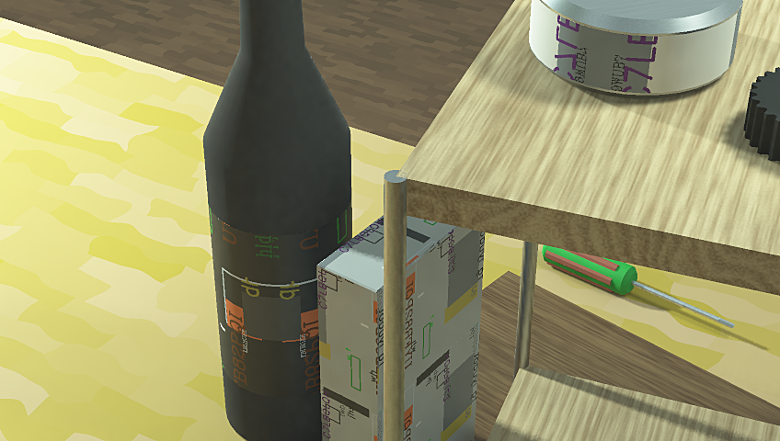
depth check: the spot at (269, 436) beyond the spot at (587, 124)?
Yes
Of the screwdriver seen at (611, 276) and the spot at (368, 381), which one is farther from the camera? Answer in a sentence.
The farther one is the screwdriver seen at (611, 276).
I want to know how far the spot at (515, 29) is from the camera. (in cm) Answer in a sentence.
The camera is 60.7 cm from the spot at (515, 29).
The spot at (418, 37) and the spot at (226, 319): which is further from the camera? Answer in a sentence.
The spot at (418, 37) is farther.
